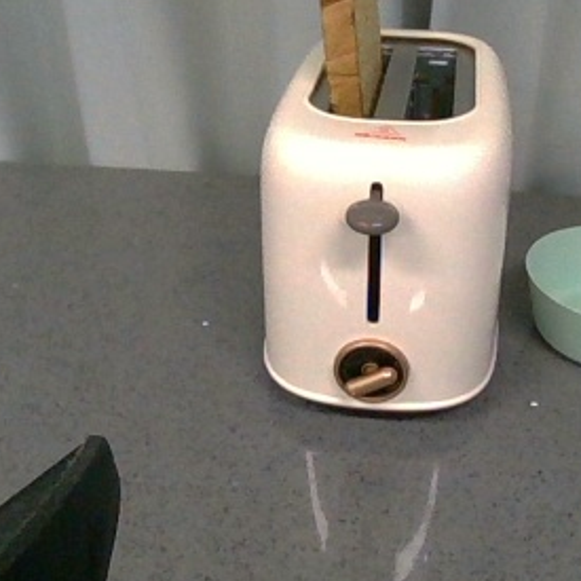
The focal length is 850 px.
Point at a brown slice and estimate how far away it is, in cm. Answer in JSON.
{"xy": [351, 24], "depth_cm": 43.4}
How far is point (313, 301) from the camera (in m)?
0.430
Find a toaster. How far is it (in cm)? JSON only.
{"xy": [383, 208], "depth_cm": 38.2}
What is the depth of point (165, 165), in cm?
76.3
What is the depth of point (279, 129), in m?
0.411
